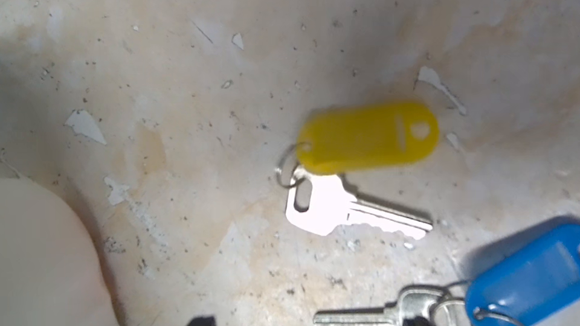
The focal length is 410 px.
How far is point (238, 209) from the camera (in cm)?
16.1
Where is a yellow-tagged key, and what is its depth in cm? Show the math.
Location: (376, 136)
Endpoints: (296, 146), (438, 127)
Size in pixels = √((438 − 296)² + (146 − 127)²) = 143 px
True size ≈ 4.9 cm
Depth = focal length × true size ÷ size in pixels = 410 × 4.9 ÷ 143 = 14.0 cm
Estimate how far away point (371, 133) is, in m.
0.140
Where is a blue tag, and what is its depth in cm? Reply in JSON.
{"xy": [557, 267], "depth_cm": 13.1}
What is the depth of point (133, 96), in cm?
16.7
